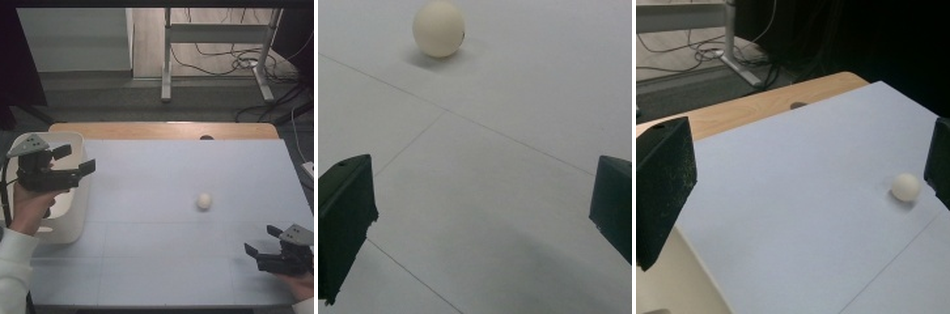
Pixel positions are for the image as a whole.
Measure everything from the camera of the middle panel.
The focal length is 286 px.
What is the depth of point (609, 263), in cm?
12.0
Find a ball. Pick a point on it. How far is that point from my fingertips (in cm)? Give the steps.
Where the fingertips would meet: at (478, 173), depth: about 11.2 cm
Ball: at (438, 28), depth: about 20.1 cm
Forward = object depth - fingertip depth = 20.1 - 11.2 = 8.9 cm
Right of the fingertips: about -2.1 cm
Down from the fingertips: about -9.8 cm
Distance = sqrt(forward^2 + right^2 + down^2) = sqrt(8.9^2 + (-2.1)^2 + (-9.8)^2) = 13.4 cm
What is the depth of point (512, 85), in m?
0.202
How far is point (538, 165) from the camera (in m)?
0.155
